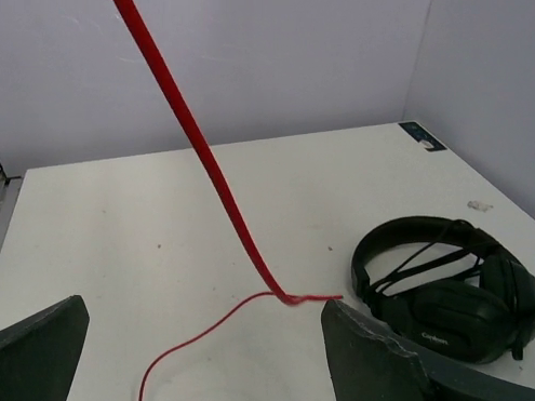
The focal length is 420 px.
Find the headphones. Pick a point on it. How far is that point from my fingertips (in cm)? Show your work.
Where the fingertips would meet: pixel (202, 309), depth ≈ 14.9 cm
Headphones: pixel (459, 320), depth ≈ 36.2 cm
Ahead = object depth - fingertip depth = 36.2 - 14.9 = 21.3 cm
Right of the fingertips ≈ 21.2 cm
Down from the fingertips ≈ 3.3 cm
Distance = √(ahead² + right² + down²) = √(21.3² + 21.2² + 3.3²) = 30.2 cm
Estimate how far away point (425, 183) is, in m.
0.62
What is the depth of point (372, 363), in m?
0.11
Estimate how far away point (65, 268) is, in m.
0.52
